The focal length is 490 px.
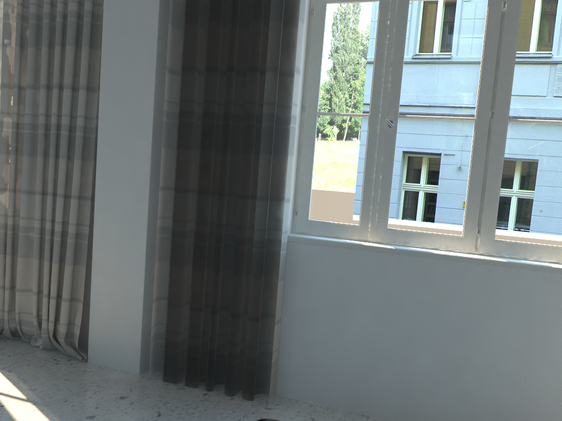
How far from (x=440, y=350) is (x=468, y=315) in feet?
0.75

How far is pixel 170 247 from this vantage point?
290cm

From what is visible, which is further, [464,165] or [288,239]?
[288,239]

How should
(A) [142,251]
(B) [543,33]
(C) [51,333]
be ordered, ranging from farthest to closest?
(C) [51,333] → (A) [142,251] → (B) [543,33]

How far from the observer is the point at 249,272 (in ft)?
8.98

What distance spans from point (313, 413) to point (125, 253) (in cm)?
140

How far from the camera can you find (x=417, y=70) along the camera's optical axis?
253cm

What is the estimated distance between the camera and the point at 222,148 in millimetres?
2643

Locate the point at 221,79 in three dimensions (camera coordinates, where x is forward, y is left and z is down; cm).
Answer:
(271, 33, -76)

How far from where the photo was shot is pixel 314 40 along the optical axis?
2681mm

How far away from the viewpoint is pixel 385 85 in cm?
257

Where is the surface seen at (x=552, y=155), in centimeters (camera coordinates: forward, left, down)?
(236, -132, -29)

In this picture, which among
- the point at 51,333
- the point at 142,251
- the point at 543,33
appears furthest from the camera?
the point at 51,333

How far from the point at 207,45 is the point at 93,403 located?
6.49ft

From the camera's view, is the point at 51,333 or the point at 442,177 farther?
the point at 51,333

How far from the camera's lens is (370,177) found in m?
2.63

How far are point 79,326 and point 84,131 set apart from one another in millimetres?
1194

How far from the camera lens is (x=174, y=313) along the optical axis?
2783 millimetres

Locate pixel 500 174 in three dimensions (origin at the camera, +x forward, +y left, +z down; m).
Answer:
(2.43, -1.10, -0.21)

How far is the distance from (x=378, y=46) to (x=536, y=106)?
839 millimetres

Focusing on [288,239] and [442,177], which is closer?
[442,177]

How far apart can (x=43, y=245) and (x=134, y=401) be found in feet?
4.06

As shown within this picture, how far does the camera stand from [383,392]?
2.57 metres
